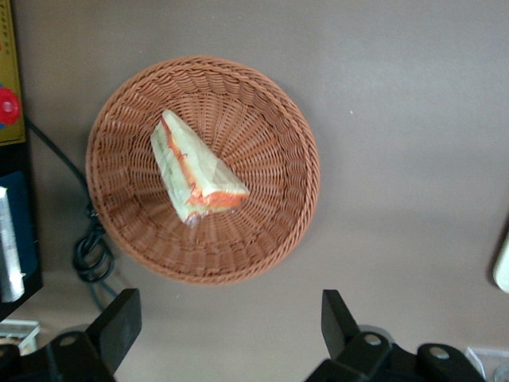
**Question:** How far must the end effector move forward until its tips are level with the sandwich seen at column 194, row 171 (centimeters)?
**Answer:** 17.6 cm or so.

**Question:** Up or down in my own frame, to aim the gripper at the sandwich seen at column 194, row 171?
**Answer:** You'd move up.

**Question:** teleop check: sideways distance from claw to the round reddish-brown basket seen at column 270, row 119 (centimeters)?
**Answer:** Best guess: 3.2 cm to the right.

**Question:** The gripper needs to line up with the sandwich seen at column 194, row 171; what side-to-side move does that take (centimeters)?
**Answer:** About 5.3 cm to the left.

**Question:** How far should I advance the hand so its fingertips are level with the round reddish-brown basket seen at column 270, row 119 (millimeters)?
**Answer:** About 253 mm.

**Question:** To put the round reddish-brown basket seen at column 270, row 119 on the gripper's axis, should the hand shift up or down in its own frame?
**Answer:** You'd move up.

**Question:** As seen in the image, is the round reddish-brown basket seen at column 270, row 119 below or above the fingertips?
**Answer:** In the image, the round reddish-brown basket seen at column 270, row 119 is above the fingertips.

